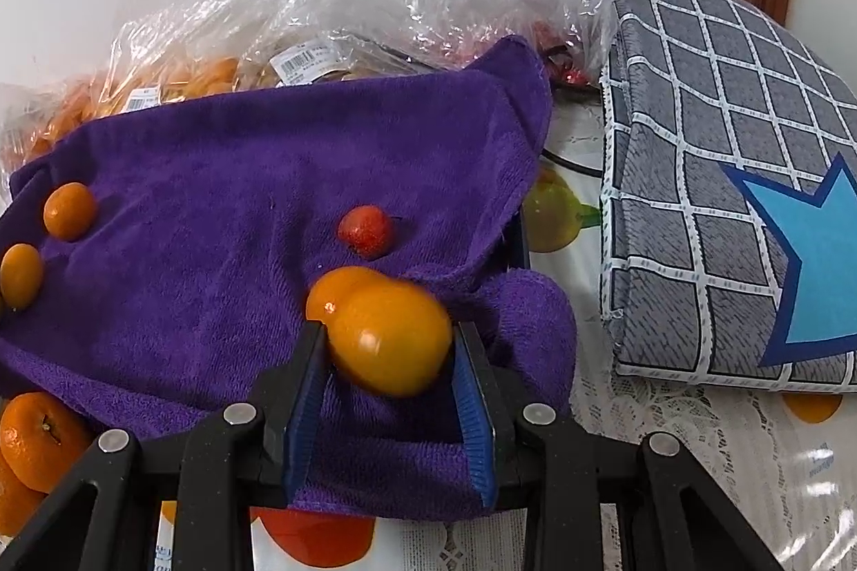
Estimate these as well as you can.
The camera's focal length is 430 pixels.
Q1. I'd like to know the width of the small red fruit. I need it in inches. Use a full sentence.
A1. The small red fruit is roughly 0.9 inches across.

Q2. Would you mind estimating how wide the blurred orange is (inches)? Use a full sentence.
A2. The span of the blurred orange from edge to edge is 1.2 inches.

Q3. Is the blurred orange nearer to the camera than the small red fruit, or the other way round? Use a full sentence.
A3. From the camera's viewpoint, the closer of the small red fruit and the blurred orange is the blurred orange.

